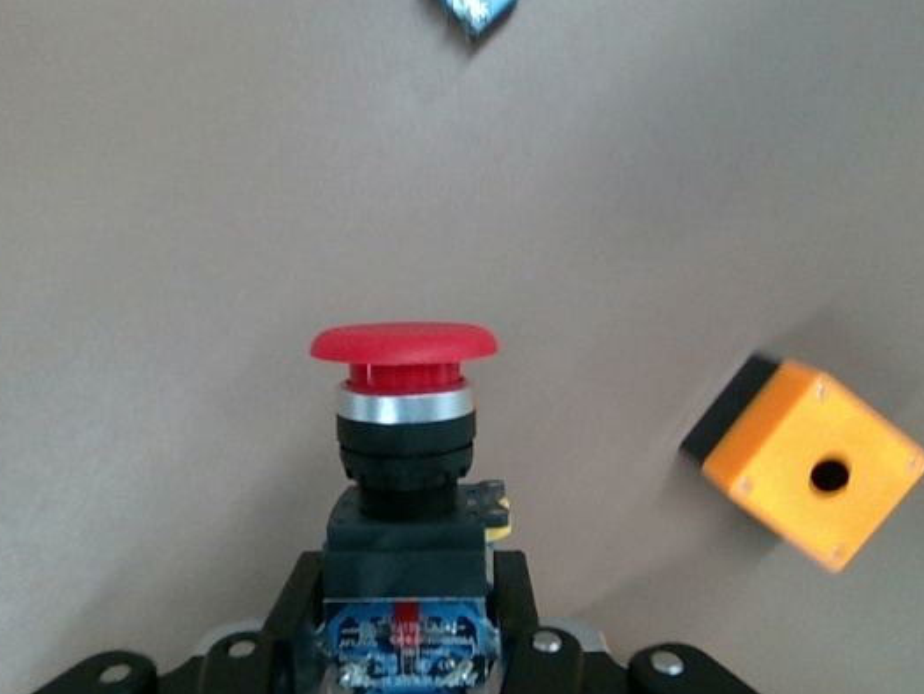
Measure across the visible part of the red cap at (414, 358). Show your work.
True size ≈ 3.7 cm
Opposite edges: (317, 358), (483, 358)
Size in the image = 483 − 317 = 166 px
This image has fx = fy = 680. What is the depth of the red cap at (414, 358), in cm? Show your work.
Distance from the camera = focal length × true size ÷ size in the image = 680 × 3.7 ÷ 166 = 15.2 cm
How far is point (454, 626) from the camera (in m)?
0.137
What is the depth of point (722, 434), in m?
0.382
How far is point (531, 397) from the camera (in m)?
0.382
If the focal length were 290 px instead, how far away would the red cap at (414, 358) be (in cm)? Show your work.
Distance from the camera = focal length × true size ÷ size in the image = 290 × 3.7 ÷ 166 = 6.5 cm
